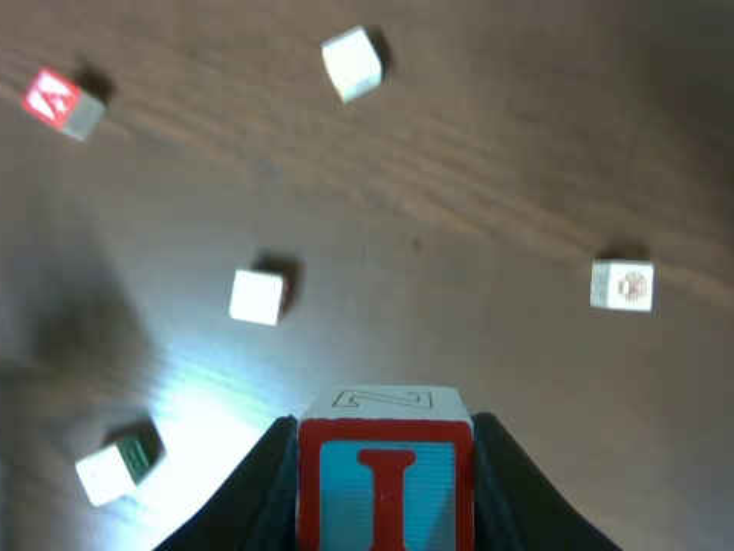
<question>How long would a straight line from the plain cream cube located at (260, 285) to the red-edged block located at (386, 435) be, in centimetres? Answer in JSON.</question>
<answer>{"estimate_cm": 25.6}</answer>
